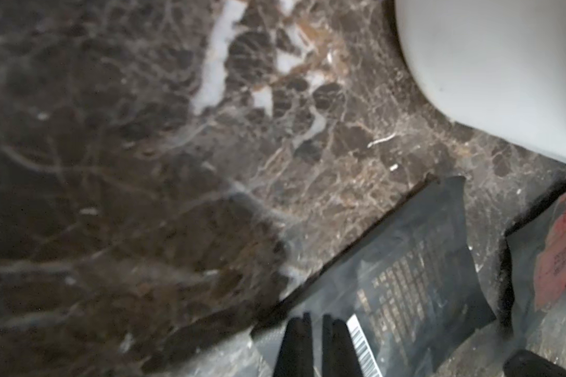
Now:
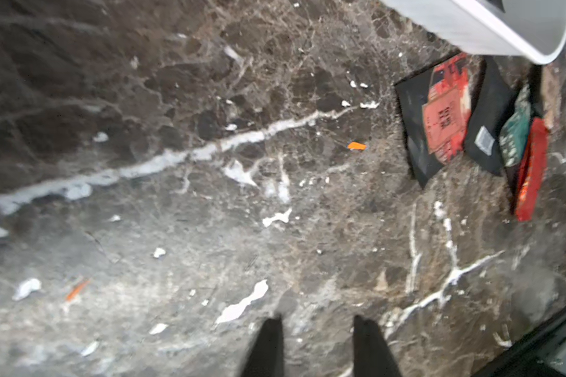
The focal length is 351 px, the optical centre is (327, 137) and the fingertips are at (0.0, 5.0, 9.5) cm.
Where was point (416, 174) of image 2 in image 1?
[512, 334]
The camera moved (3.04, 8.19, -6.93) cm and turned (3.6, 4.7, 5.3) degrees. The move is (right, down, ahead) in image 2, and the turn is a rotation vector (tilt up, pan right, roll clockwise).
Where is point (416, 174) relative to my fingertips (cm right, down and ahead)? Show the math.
Match in image 1: (512, 334)
Lens distortion: small
With the camera's turn undone = (512, 334) rotated by (-3.6, -4.7, -5.3) degrees = (500, 338)
Parallax in y = 338 − 174 = 164 px
Pixels from centre = 338 − 137 = 201 px
Depth = (focal length × move down − pixels from centre × move ahead) ÷ parallax = (351 × 8.19 − 201 × (-6.93)) ÷ 164 = (2874.69 − (-1392.93)) ÷ 164 = 4267.62 ÷ 164 = 26.0 cm
Right of the camera = (x − centre x) × depth ÷ focal length = (416 − 327) × 26.0 ÷ 351 = 6.6 cm
Down from the camera = (y − centre y) × depth ÷ focal length = (174 − 137) × 26.0 ÷ 351 = 2.7 cm
From the fingertips = (right, down, depth) − fingertips = (6.6, 2.7, 26.0) − (0.0, 5.0, 9.5) = (6.6, -2.3, 16.5) cm
Is that point where the fingertips would close? no
